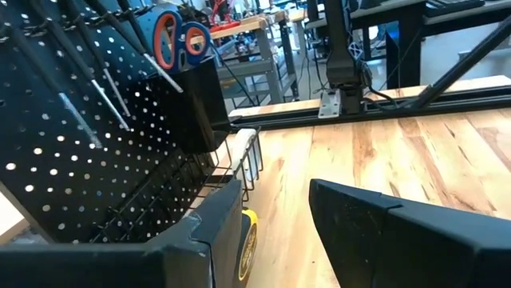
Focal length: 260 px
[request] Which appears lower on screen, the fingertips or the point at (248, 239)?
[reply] the point at (248, 239)
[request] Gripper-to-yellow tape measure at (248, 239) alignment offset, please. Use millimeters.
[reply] left 20 millimetres and down 127 millimetres
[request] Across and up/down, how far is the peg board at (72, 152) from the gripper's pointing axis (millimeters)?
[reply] left 218 millimetres and down 49 millimetres
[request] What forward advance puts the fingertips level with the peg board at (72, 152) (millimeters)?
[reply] 170 millimetres
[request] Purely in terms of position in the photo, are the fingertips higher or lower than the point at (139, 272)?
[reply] higher
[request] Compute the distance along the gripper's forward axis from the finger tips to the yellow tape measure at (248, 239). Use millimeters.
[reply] 123 millimetres
